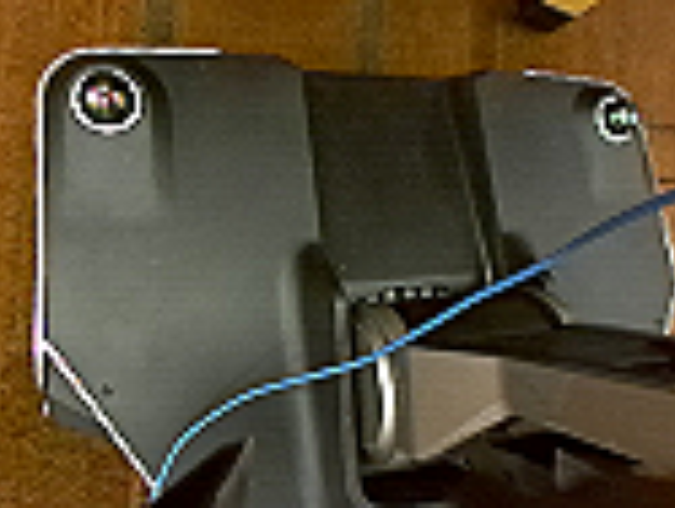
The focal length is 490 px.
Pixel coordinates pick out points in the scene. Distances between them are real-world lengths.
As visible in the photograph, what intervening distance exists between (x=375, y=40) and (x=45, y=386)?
2.224 feet

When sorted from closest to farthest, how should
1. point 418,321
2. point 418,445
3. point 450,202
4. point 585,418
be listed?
point 585,418
point 418,445
point 418,321
point 450,202

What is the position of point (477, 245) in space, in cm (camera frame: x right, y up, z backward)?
(14.5, 0.8, -51.2)

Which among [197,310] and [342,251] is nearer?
[197,310]

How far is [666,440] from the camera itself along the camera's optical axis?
17.8 cm

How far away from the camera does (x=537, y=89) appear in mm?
547

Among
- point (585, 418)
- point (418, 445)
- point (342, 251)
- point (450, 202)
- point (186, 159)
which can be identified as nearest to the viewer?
point (585, 418)

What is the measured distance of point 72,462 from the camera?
1.990 ft

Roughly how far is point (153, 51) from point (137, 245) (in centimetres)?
17.3

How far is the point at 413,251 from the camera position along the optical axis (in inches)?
19.22

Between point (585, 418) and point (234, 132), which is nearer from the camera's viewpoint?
point (585, 418)

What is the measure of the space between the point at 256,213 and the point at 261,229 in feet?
0.049

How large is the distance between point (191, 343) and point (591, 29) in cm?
95.4

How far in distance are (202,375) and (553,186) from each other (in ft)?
1.323

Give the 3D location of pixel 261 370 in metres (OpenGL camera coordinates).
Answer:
(-0.060, -0.092, -0.388)

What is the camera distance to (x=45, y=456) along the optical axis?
598mm

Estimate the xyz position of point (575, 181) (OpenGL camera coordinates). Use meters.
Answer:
(0.258, 0.079, -0.540)

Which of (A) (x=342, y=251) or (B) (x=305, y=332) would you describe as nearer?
(B) (x=305, y=332)

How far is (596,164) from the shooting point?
55.4 cm

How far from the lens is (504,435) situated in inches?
11.36

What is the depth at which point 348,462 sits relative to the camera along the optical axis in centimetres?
36.8

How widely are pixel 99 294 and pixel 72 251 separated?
1.55 inches

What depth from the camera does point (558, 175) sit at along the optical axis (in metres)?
0.534
